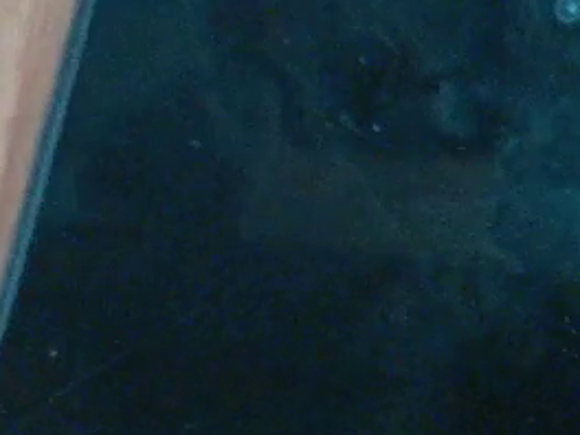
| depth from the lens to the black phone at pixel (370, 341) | 3.7 in |
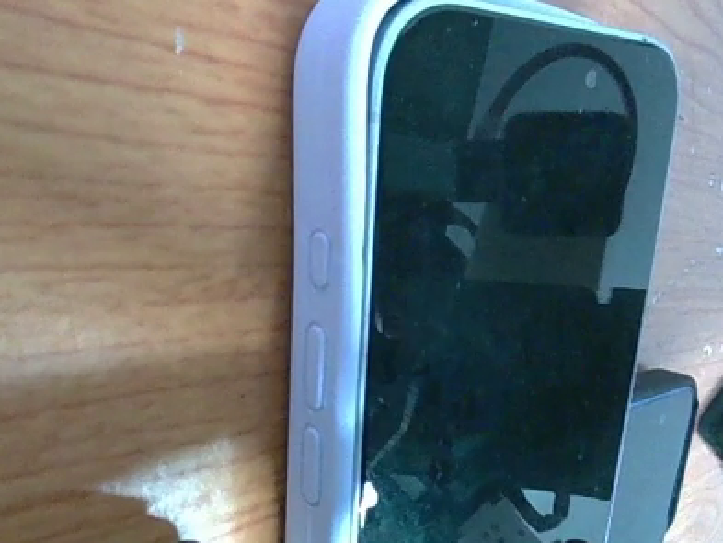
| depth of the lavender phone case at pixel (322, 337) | 3.7 in |
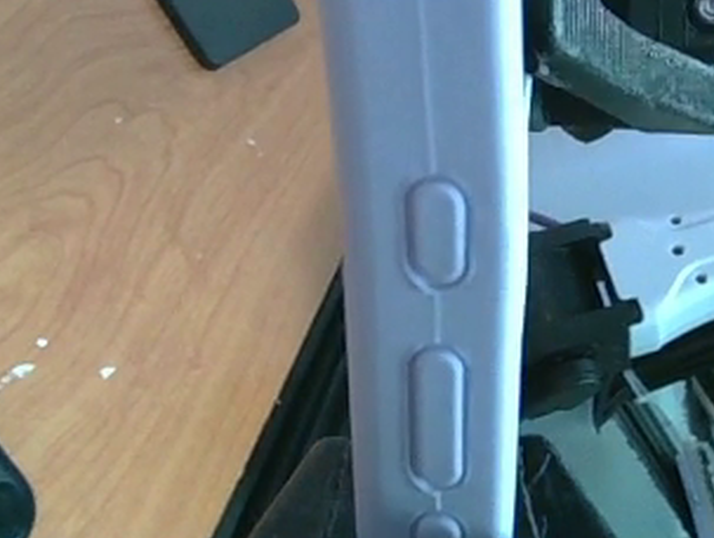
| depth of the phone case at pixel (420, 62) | 2.3 in |
